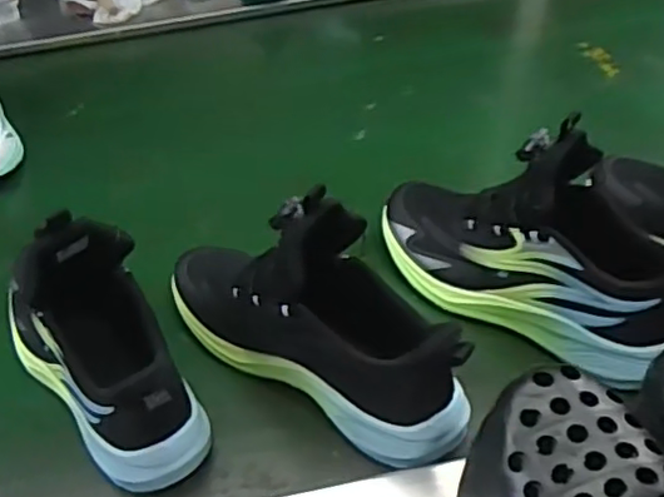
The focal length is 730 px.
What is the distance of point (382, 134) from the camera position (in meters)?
0.850

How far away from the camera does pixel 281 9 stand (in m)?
1.108

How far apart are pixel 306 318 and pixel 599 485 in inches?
8.35

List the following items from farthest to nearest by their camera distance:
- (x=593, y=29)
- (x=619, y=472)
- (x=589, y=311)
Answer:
(x=593, y=29), (x=589, y=311), (x=619, y=472)

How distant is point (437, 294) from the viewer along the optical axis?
64.0 centimetres

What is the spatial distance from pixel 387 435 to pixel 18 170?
0.553m

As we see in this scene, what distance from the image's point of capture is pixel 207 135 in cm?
88.9

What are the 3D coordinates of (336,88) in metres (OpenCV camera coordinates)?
(0.004, -0.208, 0.972)

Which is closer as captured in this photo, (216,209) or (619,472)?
(619,472)

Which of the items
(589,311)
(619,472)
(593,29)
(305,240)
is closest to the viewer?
(619,472)

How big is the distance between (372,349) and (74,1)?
2.758 ft

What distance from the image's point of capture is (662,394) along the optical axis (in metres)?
0.418

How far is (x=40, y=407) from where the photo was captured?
56.5 centimetres

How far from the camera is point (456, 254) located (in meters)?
0.627

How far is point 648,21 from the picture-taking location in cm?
102.5

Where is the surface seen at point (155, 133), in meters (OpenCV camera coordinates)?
(-0.220, -0.144, 0.905)

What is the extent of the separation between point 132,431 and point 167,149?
46.3 centimetres

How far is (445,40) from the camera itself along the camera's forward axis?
1063mm

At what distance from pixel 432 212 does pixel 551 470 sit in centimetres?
31.2

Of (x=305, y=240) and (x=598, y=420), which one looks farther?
(x=305, y=240)

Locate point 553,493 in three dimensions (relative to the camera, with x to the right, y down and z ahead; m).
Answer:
(0.111, 0.124, 0.370)

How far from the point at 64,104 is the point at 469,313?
58.5 cm
